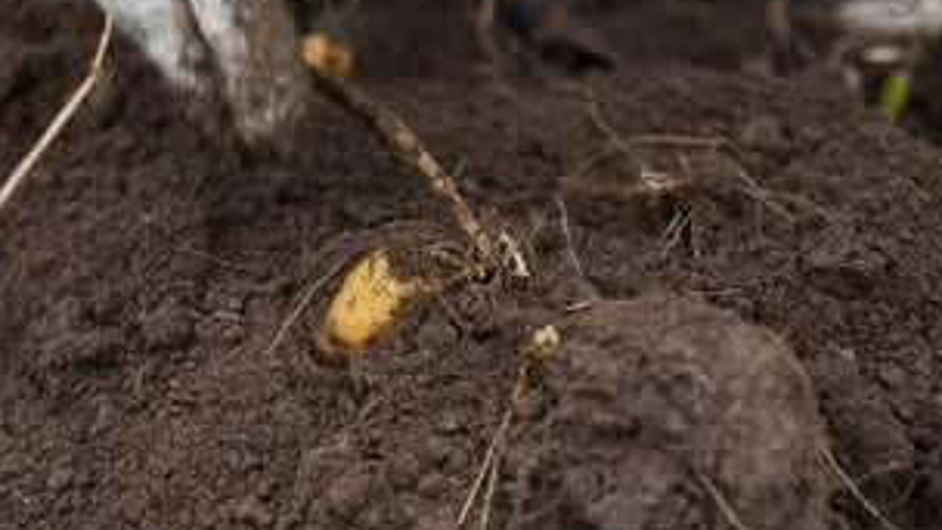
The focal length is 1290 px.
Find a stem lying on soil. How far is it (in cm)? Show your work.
Pixel: (413, 159)
Endpoints: (320, 72), (497, 265)
Apparent size = √((497 - 320)² + (265 - 72)²) = 262 px
Actual size ≈ 8.8 cm
Depth = focal length · actual size / apparent size = 1290 · 8.8 / 262 = 43.3 cm
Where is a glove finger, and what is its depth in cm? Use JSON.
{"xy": [240, 13], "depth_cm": 39.6}
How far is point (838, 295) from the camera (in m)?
0.417
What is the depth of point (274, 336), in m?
0.424
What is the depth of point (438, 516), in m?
0.374
